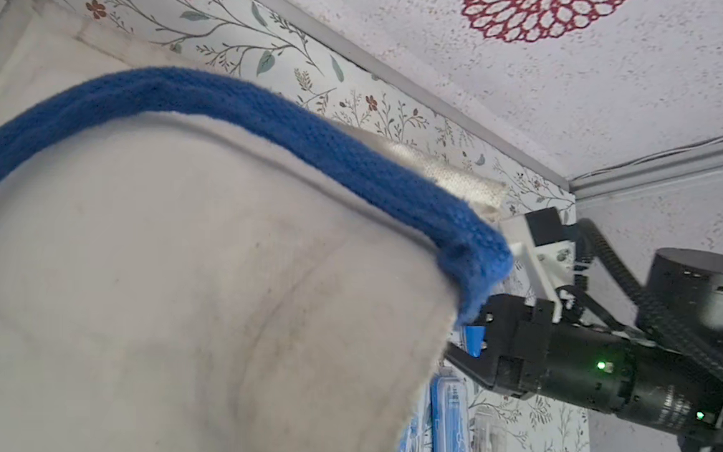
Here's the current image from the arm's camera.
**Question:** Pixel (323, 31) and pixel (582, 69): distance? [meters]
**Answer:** 0.336 meters

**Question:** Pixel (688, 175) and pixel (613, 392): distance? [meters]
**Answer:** 0.618 meters

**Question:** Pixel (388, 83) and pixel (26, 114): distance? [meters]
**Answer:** 0.496 meters

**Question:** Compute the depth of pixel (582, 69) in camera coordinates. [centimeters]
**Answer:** 67.6 centimeters

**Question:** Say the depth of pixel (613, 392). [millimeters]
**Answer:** 367 millimeters

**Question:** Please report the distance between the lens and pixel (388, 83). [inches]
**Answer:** 23.5 inches

